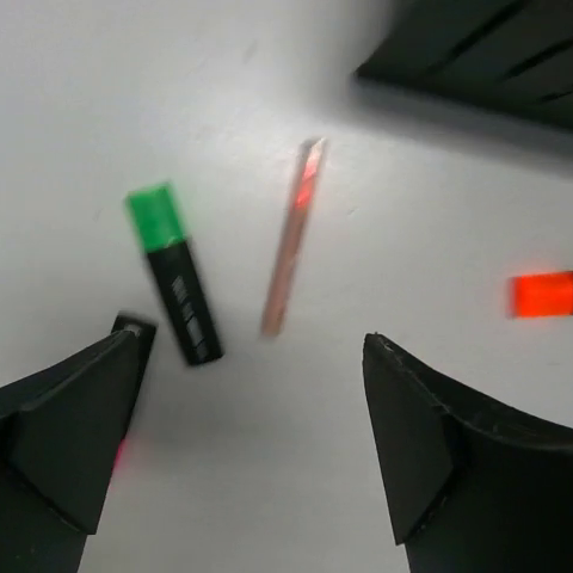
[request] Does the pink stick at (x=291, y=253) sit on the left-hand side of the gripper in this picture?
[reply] No
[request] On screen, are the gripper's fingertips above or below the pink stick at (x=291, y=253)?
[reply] Below
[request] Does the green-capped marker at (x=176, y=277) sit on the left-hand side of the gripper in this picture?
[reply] Yes
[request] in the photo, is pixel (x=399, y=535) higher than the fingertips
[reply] No
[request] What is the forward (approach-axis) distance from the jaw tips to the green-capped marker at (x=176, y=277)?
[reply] 9.0 cm
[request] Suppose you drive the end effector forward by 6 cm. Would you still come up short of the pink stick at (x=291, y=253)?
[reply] Yes
